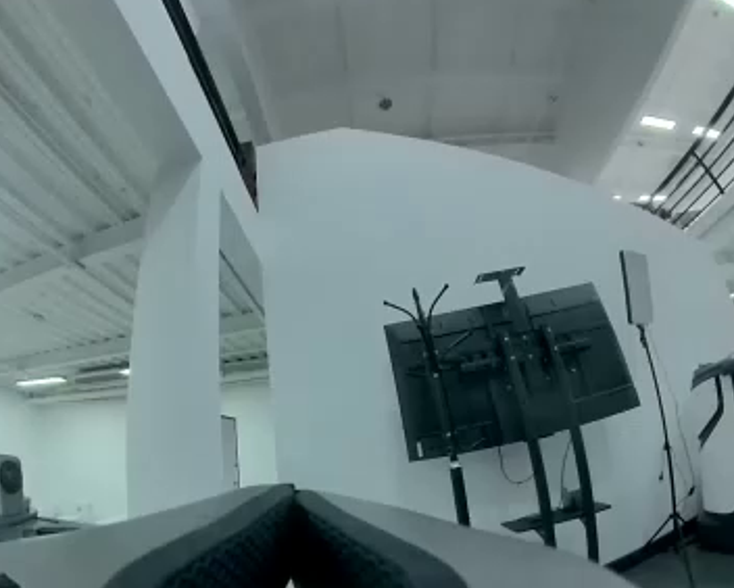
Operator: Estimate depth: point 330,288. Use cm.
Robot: approx. 189.6cm
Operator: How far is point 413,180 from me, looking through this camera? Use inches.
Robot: approx. 91.2in
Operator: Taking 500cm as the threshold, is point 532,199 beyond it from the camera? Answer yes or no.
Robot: no
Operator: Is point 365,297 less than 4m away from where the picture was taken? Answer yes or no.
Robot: yes
